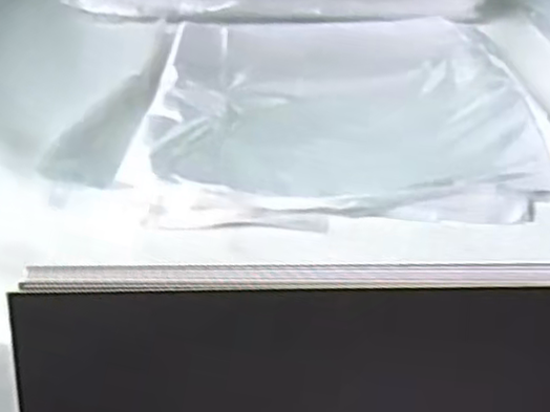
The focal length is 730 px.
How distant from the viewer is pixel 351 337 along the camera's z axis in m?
0.56

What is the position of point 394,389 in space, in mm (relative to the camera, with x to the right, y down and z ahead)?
(92, 143, 559)

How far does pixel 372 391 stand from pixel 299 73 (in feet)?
0.83

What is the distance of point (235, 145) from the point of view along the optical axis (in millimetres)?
458

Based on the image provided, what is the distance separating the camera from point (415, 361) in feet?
1.84

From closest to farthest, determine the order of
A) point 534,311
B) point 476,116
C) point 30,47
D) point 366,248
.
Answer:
point 366,248 → point 476,116 → point 534,311 → point 30,47

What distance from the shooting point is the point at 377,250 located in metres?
0.39

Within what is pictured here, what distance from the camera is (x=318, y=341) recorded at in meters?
0.56

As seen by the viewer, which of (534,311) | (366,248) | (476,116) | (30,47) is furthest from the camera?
(30,47)

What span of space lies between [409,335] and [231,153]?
0.22 metres

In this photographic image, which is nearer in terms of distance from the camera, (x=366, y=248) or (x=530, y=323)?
(x=366, y=248)

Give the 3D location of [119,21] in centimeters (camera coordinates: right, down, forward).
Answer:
(-14.6, -17.4, 70.9)

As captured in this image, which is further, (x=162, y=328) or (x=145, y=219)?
(x=162, y=328)

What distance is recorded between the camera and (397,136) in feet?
1.59

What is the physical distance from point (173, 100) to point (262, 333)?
0.18 metres

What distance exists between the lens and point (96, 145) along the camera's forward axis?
0.47 metres

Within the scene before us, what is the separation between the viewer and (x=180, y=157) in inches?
17.21

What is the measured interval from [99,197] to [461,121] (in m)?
0.25

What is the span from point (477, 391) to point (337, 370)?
4.36 inches

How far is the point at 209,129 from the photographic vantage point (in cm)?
47.5

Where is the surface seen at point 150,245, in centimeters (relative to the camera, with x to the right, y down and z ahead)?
(-6.6, 2.1, 39.6)

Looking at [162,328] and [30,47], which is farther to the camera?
[30,47]

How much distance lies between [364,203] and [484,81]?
192 mm
